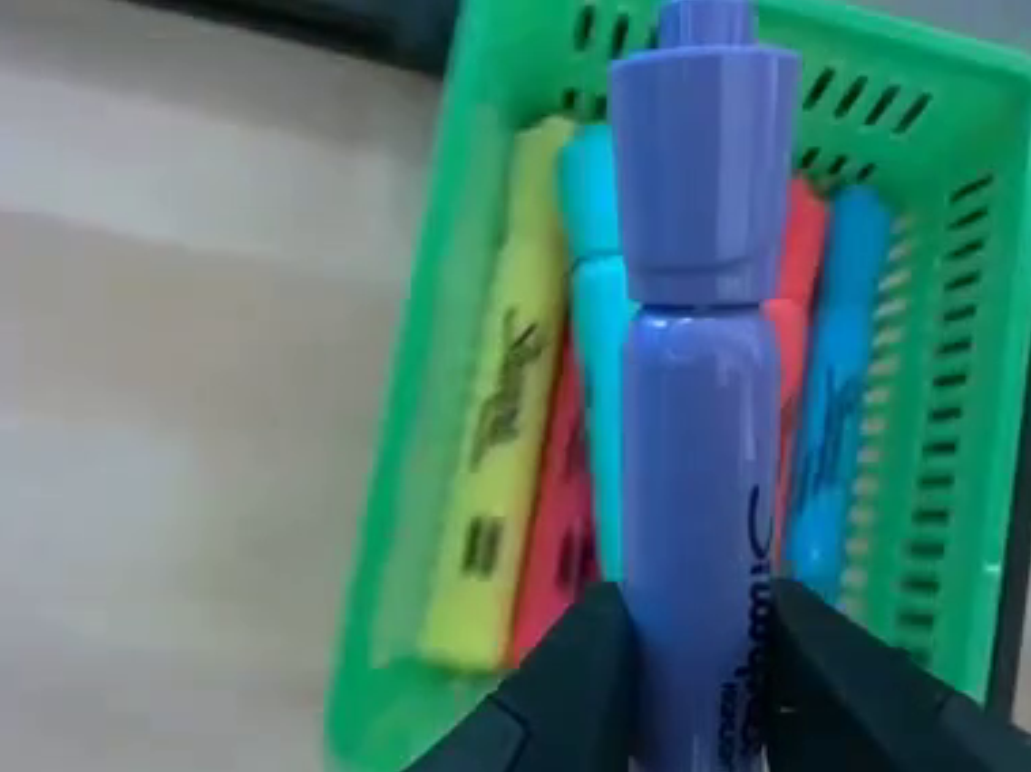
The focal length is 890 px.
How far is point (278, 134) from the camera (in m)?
0.209
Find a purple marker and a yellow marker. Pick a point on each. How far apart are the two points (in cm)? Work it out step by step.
Purple marker: at (697, 91), depth ≈ 8.1 cm
Yellow marker: at (485, 525), depth ≈ 18.1 cm
Gap in the image plane ≈ 5.7 cm
Depth gap = 18.1 − 8.1 = 10.0 cm
Distance = √(gap in the image plane² + depth gap²) = √(5.7² + 10.0²) = 11.5 cm
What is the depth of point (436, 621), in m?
0.180
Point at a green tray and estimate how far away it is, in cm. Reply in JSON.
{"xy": [928, 104], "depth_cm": 18.6}
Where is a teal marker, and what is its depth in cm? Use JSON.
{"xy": [602, 308], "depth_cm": 17.9}
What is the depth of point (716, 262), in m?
0.086
